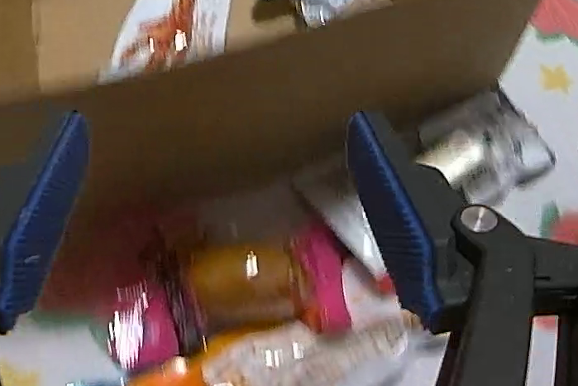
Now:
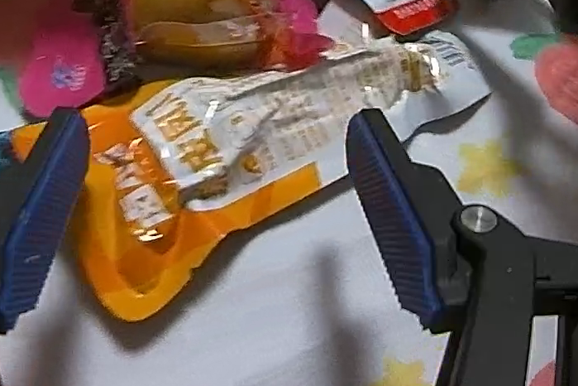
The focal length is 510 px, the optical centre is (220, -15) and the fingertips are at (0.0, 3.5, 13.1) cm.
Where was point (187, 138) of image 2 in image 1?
out of view
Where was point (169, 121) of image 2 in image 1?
[232, 382]
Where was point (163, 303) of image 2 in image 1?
out of view
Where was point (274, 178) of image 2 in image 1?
out of view
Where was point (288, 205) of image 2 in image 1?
out of view
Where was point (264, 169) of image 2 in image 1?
out of view
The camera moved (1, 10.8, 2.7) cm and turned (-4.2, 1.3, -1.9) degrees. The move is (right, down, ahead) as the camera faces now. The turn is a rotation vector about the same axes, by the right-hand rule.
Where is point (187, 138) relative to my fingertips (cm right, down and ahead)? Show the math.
In image 1: out of view, so can't triangulate
Depth ≈ 13.6 cm
Right of the camera = (x − centre x) × depth ÷ focal length = (187 − 220) × 13.6 ÷ 510 = -0.9 cm
Down from the camera = (y − centre y) × depth ÷ focal length = (138 − (-15)) × 13.6 ÷ 510 = 4.1 cm
Offset = (right, down, depth) − fingertips = (-0.9, 4.1, 13.6) − (0.0, 3.5, 13.1) = (-0.9, 0.6, 0.5) cm
Between the fingers? yes
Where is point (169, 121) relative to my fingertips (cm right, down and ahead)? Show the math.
In image 1: (232, 382)
Lens distortion: too large to triangulate
Depth ≈ 14.1 cm
Right of the camera ≈ -1.5 cm
Down from the camera ≈ 3.9 cm
Offset = (right, down, depth) − fingertips = (-1.5, 3.9, 14.1) − (0.0, 3.5, 13.1) = (-1.5, 0.4, 1.0) cm
Between the fingers? maybe
